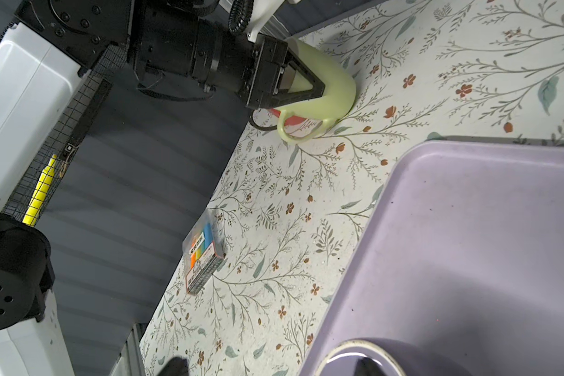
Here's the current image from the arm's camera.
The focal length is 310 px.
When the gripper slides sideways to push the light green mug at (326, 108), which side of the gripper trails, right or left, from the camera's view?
Left
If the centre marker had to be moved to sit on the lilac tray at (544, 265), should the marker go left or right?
Right
